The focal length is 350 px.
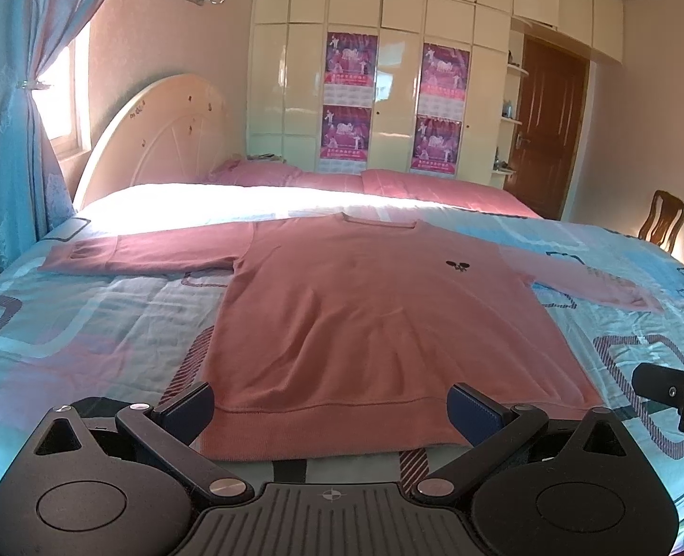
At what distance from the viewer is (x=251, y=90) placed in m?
2.525

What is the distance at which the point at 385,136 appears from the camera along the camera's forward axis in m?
2.749

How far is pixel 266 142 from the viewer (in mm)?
2743

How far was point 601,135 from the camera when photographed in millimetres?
2826

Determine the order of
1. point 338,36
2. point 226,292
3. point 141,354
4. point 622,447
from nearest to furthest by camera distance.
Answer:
point 622,447 < point 141,354 < point 226,292 < point 338,36

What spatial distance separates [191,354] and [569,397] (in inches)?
17.13

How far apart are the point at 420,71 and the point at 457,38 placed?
46.2 cm

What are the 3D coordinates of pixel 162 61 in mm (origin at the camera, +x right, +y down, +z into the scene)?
(-802, -1007, 1244)

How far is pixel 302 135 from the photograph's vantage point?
2.722m

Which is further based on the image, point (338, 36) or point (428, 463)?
point (338, 36)

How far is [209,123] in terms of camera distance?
1746mm

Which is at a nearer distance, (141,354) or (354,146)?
(141,354)

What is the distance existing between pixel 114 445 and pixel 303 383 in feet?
0.866

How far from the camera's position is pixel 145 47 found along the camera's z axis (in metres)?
1.076

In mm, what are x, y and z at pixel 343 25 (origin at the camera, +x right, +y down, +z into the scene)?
(22, -2006, 2286)

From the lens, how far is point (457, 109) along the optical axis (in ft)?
8.656

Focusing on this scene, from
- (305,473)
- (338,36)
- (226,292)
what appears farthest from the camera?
(338,36)

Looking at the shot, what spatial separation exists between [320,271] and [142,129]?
3.522ft

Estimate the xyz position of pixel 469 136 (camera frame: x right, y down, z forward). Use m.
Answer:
(1.097, -1.230, 2.758)

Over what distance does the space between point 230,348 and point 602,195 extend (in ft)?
13.026

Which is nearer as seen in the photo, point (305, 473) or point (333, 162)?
point (305, 473)

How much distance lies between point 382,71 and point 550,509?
2988 mm

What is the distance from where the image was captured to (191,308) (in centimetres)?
43.2
